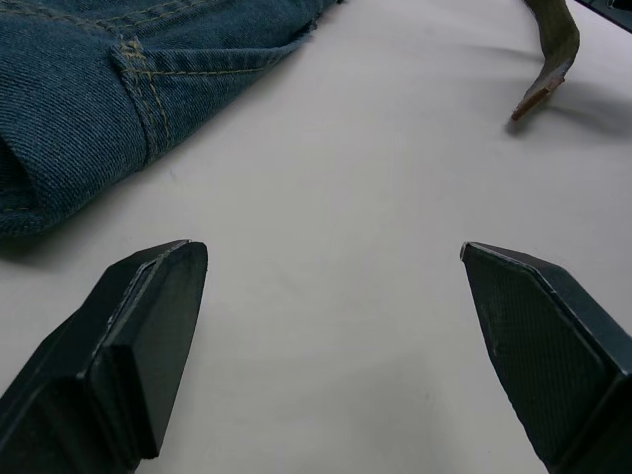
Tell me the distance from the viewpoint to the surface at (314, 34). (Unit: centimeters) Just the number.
28.1
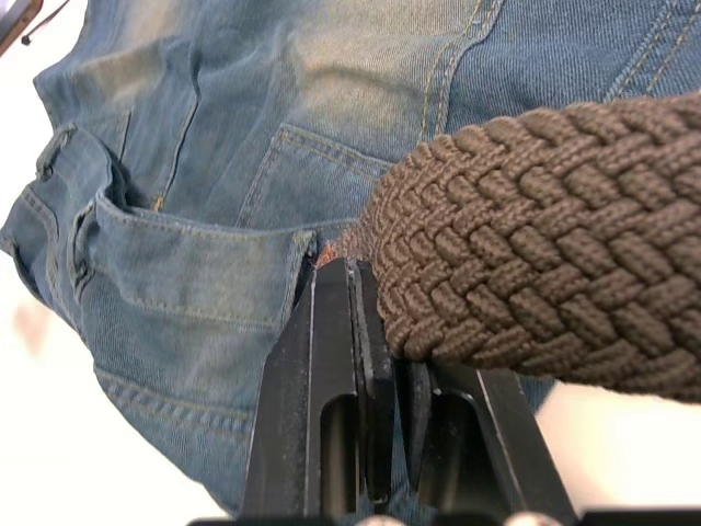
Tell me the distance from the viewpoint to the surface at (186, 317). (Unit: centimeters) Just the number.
18.8
